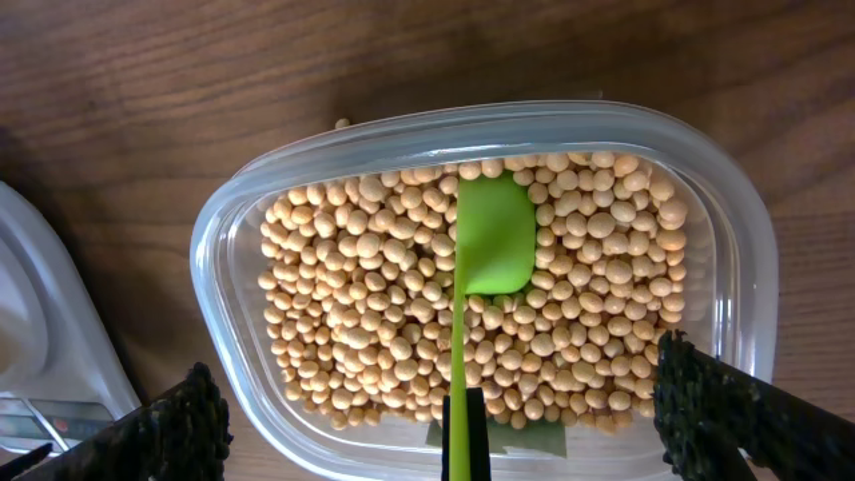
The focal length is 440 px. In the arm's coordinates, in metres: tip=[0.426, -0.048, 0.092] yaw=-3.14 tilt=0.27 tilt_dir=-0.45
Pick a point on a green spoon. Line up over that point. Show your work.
Green spoon: at (497, 225)
Where the gripper would land: (461, 299)
Error right in the picture ≈ 0.010 m
Error up in the picture ≈ 0.027 m
Picture right, in the arm's axes = (cos(yaw), sin(yaw)) = (cos(-3.14), sin(-3.14)) = (-1.000, -0.002)
Picture up, in the arm's axes = (-sin(yaw), cos(yaw)) = (0.002, -1.000)
Move = error right * picture right + error up * picture up = 0.010 * (-1.000, -0.002) + 0.027 * (0.002, -1.000) = (-0.010, -0.027) m
Target = tip + move = (0.426, -0.048) + (-0.010, -0.027) = (0.416, -0.075) m
Length of the move = sqrt((-0.010)^2 + (-0.027)^2) = 0.029 m
Already lined up (within 0.02 m)? 0.029 >= 0.02, so no
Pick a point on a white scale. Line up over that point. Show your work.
White scale: at (67, 392)
Where the gripper would land: (461, 299)
Error right in the picture ≈ -0.253 m
Error up in the picture ≈ -0.114 m
Picture right, in the arm's axes = (cos(yaw), sin(yaw)) = (cos(-3.14), sin(-3.14)) = (-1.000, -0.002)
Picture up, in the arm's axes = (-sin(yaw), cos(yaw)) = (0.002, -1.000)
Move = error right * picture right + error up * picture up = -0.253 * (-1.000, -0.002) + (-0.114) * (0.002, -1.000) = (0.253, 0.115) m
Target = tip + move = (0.426, -0.048) + (0.253, 0.115) = (0.679, 0.067) m
Length of the move = sqrt(0.253^2 + 0.115^2) = 0.278 m
Already lined up (within 0.02 m)? 0.278 >= 0.02, so no
